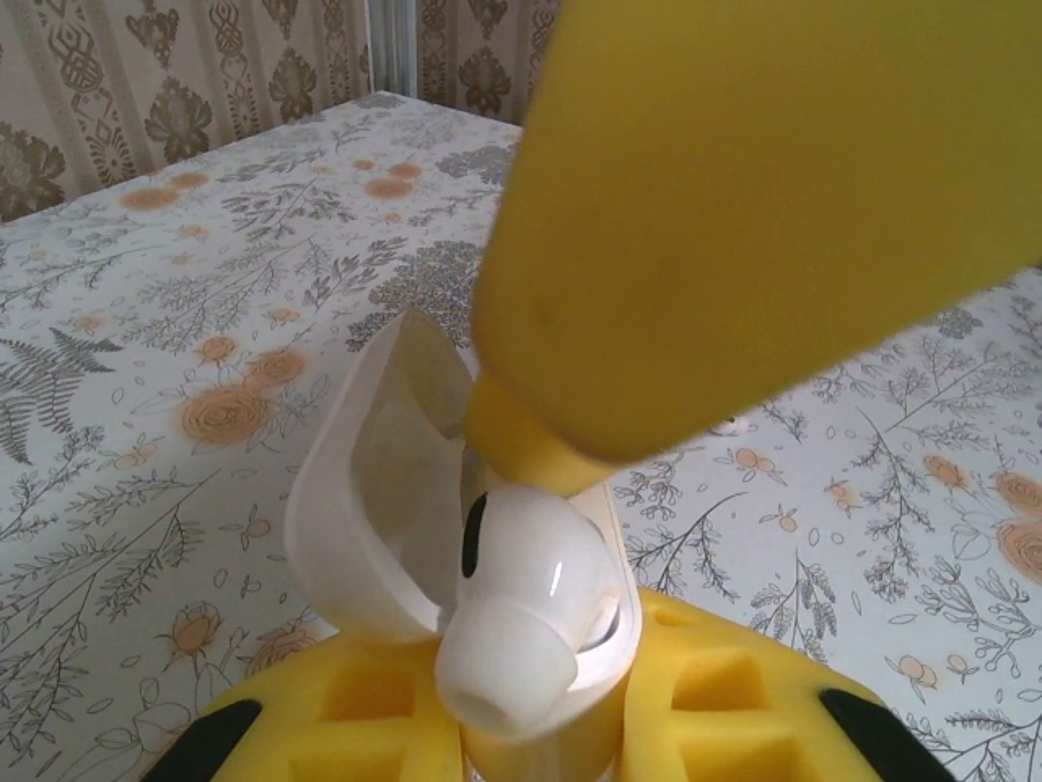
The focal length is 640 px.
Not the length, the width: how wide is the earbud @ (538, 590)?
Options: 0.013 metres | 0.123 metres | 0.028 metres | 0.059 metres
0.013 metres
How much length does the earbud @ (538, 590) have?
0.021 metres
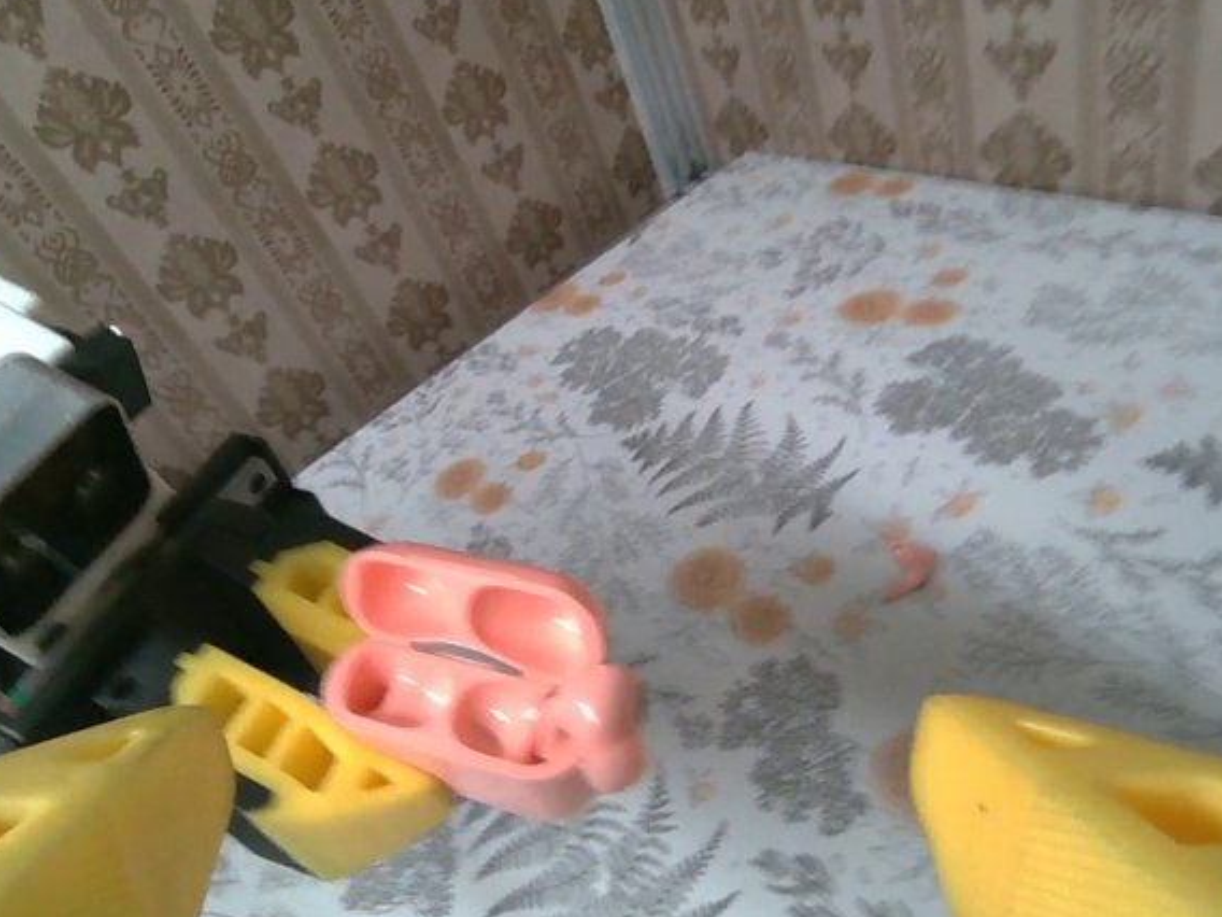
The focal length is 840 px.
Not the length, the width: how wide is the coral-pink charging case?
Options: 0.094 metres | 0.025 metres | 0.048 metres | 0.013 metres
0.048 metres
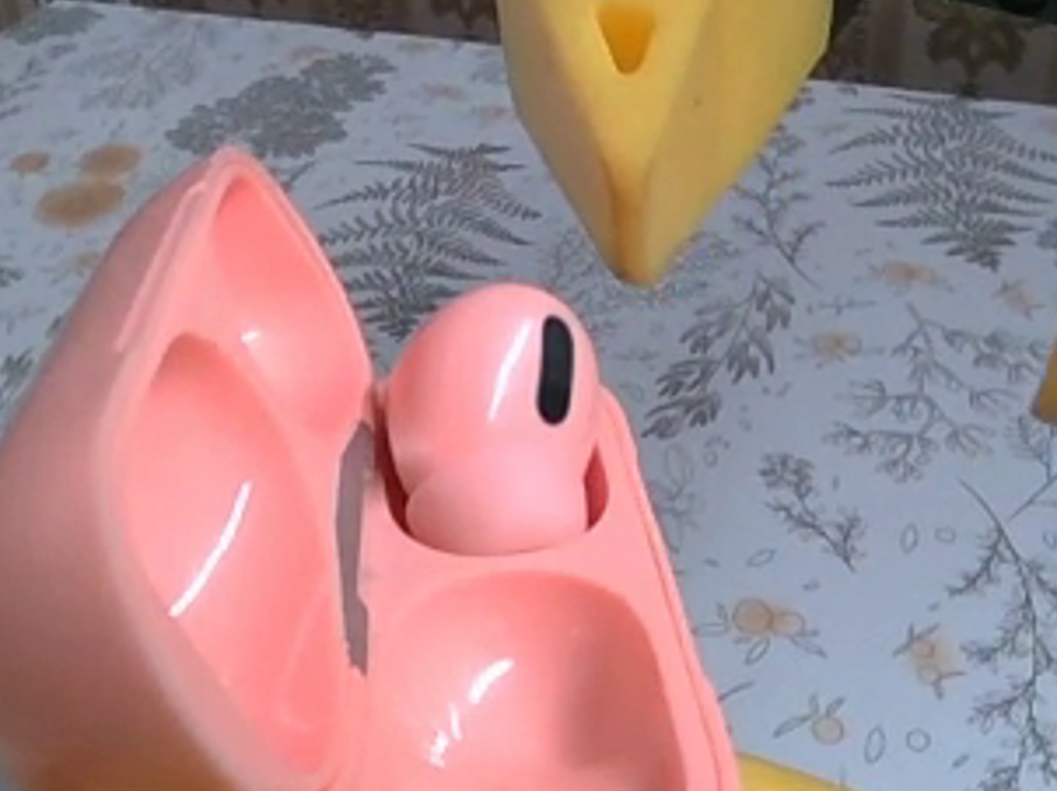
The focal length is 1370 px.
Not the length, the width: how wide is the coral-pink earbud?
0.014 metres
